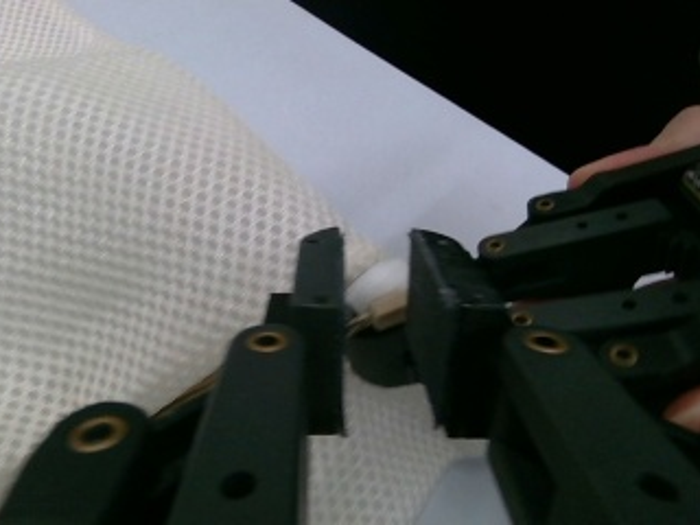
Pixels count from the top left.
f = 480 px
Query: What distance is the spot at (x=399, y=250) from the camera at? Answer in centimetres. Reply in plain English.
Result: The camera sees the spot at (x=399, y=250) at a depth of 20.5 centimeters.
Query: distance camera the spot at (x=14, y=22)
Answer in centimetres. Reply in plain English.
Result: The camera's distance to the spot at (x=14, y=22) comes out to 21.1 centimeters.
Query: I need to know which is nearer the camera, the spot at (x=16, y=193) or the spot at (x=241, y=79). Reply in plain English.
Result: Between the spot at (x=16, y=193) and the spot at (x=241, y=79), the one closer to the camera is the spot at (x=16, y=193).
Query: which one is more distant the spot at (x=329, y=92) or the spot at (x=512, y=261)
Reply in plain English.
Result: Of the two, the spot at (x=329, y=92) and the spot at (x=512, y=261), the farther is the spot at (x=329, y=92).
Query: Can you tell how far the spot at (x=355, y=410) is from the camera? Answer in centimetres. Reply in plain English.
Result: Judging by eye, the spot at (x=355, y=410) is 15.4 centimeters from the camera.
